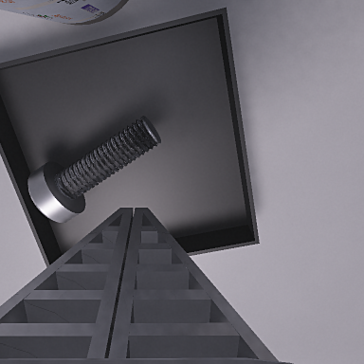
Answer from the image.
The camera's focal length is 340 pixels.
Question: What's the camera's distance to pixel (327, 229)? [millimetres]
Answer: About 205 mm.

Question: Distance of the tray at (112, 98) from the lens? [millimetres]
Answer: About 170 mm.

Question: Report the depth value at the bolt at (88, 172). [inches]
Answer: About 6.3 in.

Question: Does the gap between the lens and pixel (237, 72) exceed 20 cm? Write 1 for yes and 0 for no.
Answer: 0

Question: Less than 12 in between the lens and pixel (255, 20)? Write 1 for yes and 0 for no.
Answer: 1

